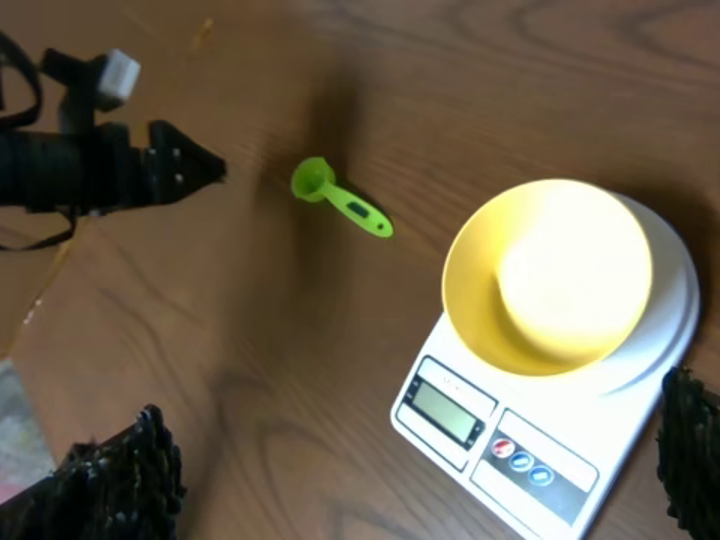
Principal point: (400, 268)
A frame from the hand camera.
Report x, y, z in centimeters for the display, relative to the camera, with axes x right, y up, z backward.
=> (2.1, -9.8, -35.4)
